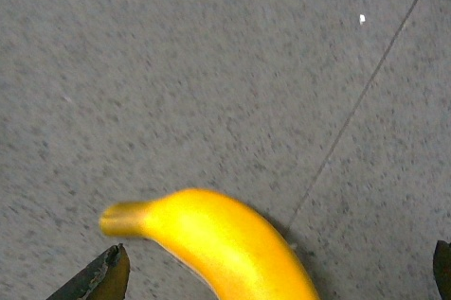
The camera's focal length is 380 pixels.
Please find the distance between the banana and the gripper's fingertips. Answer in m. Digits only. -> 0.046
